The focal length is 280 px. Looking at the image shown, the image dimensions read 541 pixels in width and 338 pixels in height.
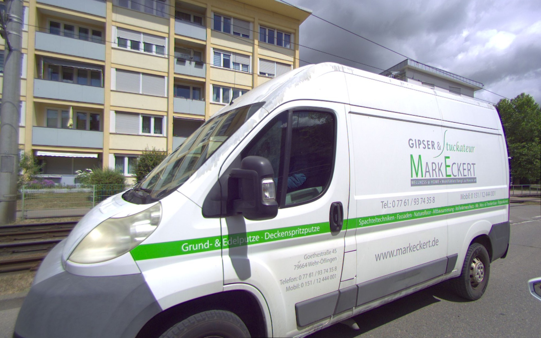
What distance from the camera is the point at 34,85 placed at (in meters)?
15.7

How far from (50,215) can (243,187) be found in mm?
10333

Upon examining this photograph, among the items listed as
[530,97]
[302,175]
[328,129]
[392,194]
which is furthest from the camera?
[530,97]

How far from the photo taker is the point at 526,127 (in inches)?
1510

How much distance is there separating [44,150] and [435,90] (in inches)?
769

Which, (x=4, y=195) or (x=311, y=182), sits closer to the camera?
(x=311, y=182)

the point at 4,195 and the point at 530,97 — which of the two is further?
the point at 530,97

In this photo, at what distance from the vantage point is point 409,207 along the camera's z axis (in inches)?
104

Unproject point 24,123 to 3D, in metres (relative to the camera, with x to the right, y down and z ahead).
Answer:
(-13.85, -2.57, 15.48)

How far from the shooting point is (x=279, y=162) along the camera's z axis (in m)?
4.05

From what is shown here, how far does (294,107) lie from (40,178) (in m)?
16.4

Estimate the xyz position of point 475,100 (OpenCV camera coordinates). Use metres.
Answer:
(2.67, -0.89, 3.64)

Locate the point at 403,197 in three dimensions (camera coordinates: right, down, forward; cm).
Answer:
(123, 24, 261)

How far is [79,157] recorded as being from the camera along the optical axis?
17.6 m

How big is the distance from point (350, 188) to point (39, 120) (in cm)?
2100

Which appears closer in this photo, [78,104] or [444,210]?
[444,210]

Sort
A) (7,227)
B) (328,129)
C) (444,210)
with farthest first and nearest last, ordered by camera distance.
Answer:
(7,227), (444,210), (328,129)

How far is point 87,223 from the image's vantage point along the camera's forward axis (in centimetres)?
887

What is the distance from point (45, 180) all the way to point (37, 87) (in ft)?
18.2

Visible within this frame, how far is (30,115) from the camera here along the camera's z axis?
15.6 m

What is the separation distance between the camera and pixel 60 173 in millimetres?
16238

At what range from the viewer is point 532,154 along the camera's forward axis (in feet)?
123

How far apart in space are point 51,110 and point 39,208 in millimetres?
9152
